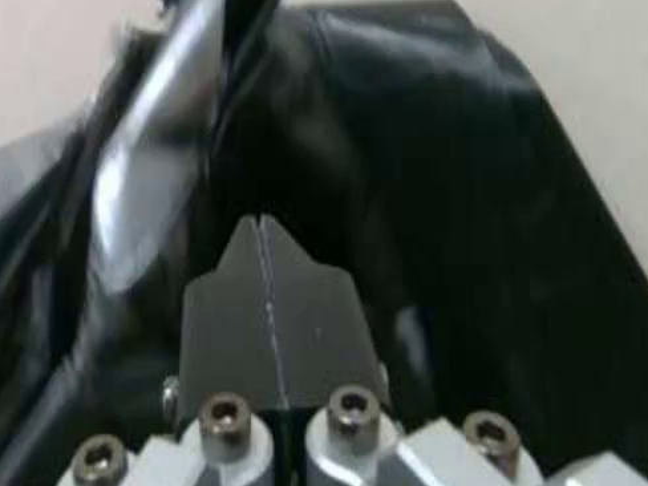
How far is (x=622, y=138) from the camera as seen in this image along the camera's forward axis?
414 mm

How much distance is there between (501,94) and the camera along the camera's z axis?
1.242 ft

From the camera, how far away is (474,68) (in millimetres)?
385

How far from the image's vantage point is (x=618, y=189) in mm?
417

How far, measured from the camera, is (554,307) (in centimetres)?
38.4

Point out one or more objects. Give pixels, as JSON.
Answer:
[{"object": "taut strip", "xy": [160, 110]}]

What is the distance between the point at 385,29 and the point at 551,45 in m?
0.100

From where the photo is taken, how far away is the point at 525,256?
1.264 feet

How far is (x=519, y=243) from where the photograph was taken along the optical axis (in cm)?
38.5

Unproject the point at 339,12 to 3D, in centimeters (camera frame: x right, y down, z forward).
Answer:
(0.9, -11.2, 42.0)

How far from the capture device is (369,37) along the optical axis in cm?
40.2

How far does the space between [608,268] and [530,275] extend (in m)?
0.038

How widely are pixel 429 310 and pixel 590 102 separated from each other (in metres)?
0.134

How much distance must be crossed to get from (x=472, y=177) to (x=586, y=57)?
0.094m

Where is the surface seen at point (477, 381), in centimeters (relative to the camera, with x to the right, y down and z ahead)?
(8.7, 6.0, 40.3)
